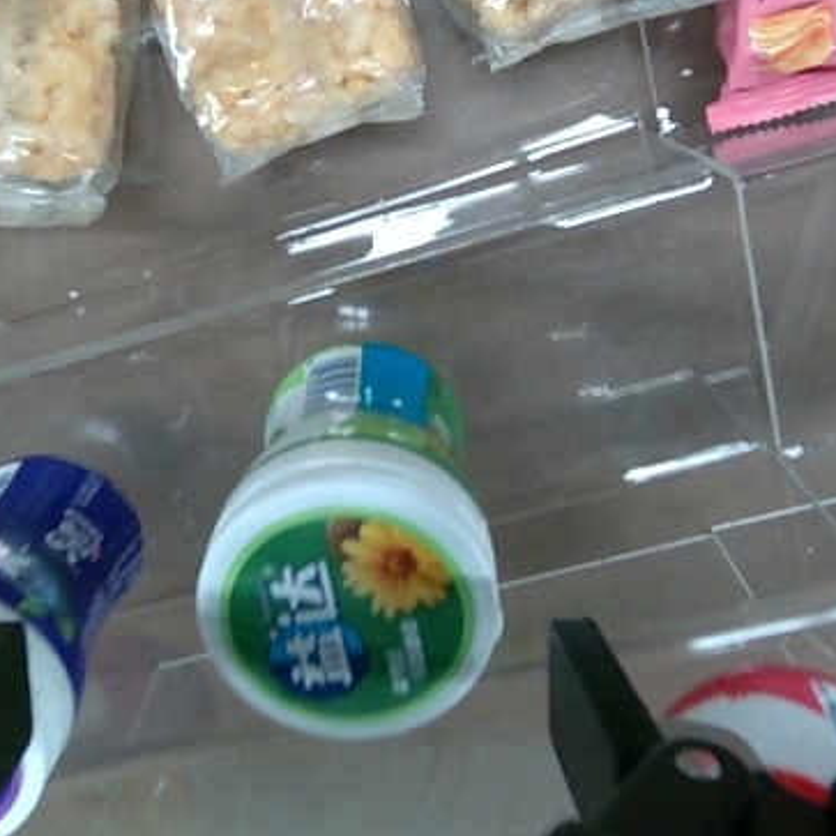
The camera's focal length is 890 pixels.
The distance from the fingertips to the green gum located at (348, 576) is 0.013 metres.
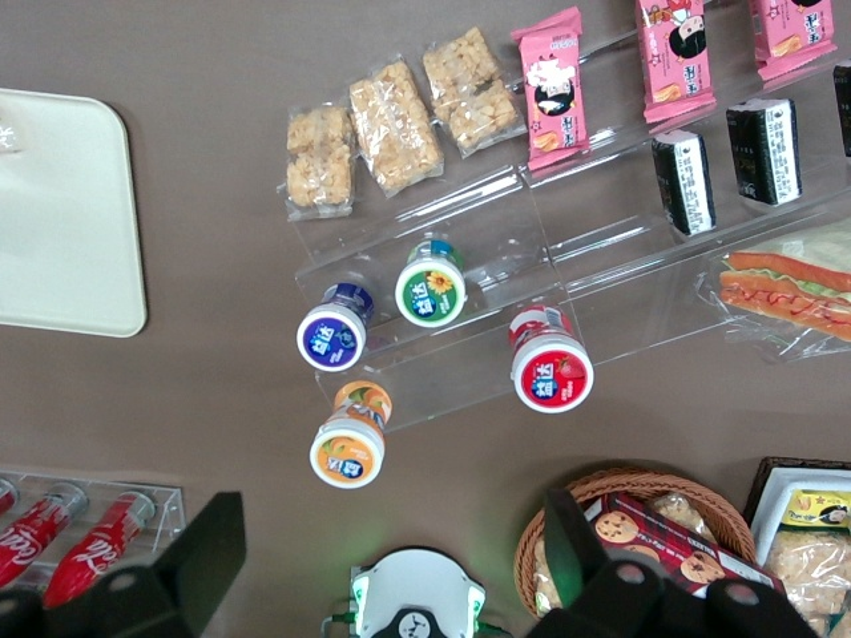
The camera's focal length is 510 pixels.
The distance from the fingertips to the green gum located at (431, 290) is 0.262 metres.
